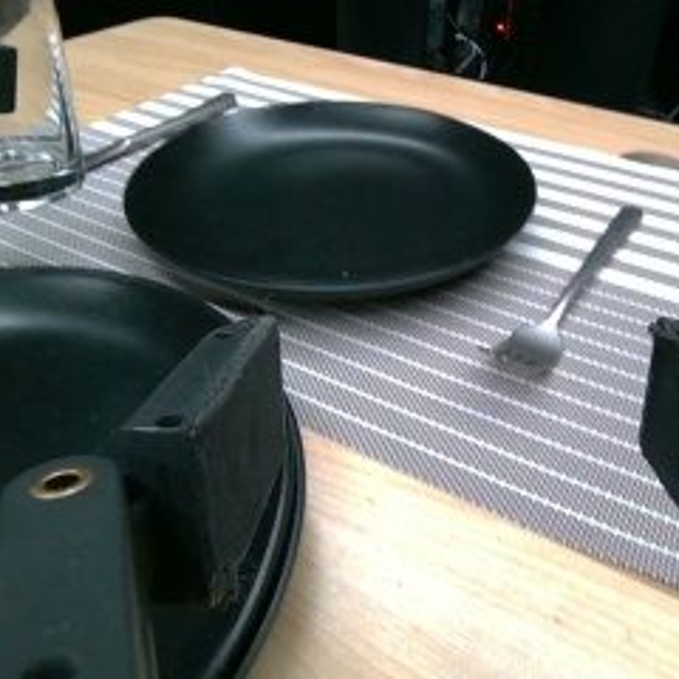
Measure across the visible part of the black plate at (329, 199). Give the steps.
Real size ~ 20.3 cm
Edge pixels: (125, 200), (533, 200)
Size in pixels = 533 - 125 = 408 px
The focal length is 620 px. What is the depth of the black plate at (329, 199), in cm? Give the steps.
Depth = focal length * real size / size in pixels = 620 * 20.3 / 408 = 30.8 cm
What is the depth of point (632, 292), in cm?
29.8
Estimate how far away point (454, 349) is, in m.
0.263
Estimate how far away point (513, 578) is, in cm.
18.6
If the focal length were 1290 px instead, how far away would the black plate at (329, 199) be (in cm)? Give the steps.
Depth = focal length * real size / size in pixels = 1290 * 20.3 / 408 = 64.2 cm
